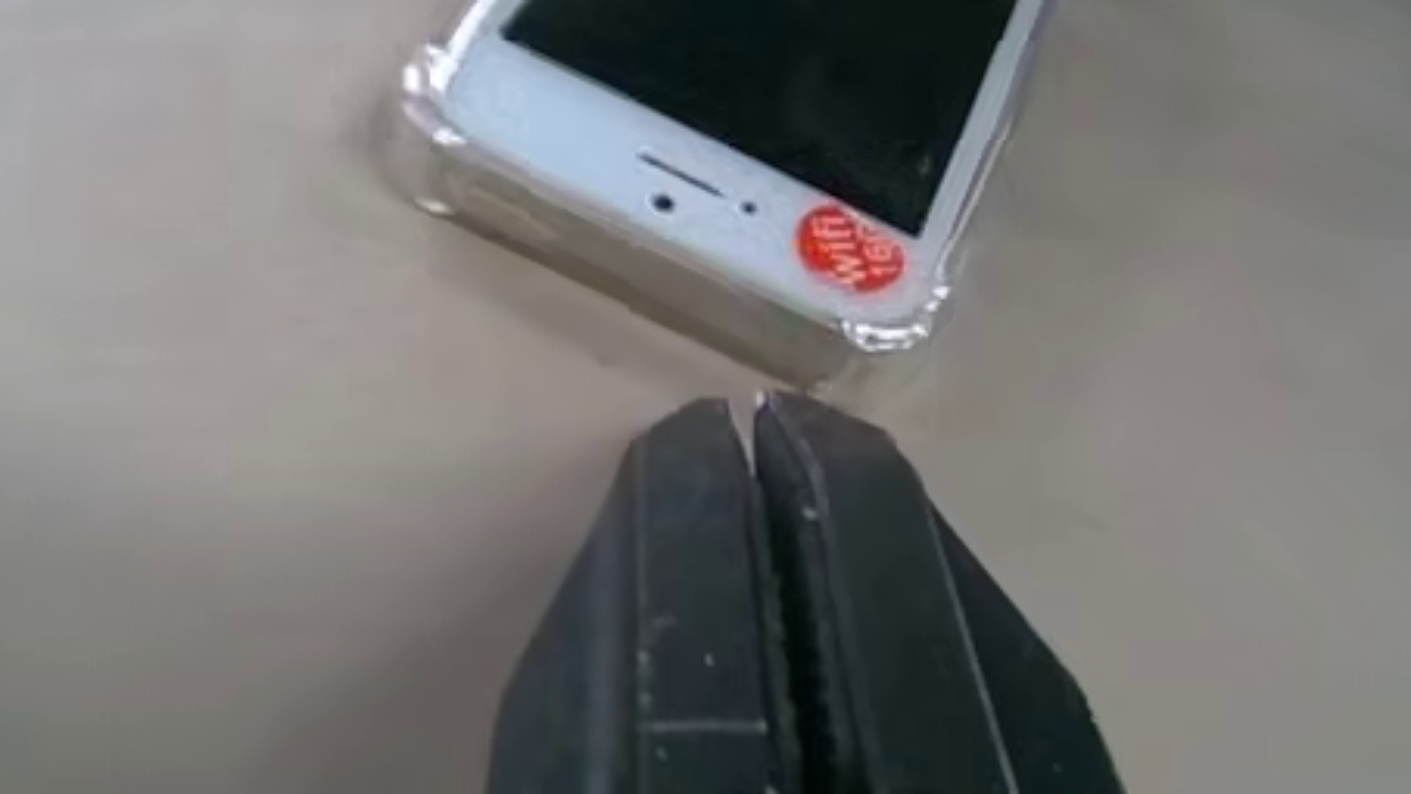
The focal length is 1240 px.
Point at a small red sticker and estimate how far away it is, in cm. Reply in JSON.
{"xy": [845, 250], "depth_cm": 11.5}
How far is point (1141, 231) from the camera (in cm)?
14.2
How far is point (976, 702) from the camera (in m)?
0.062
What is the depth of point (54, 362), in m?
0.098
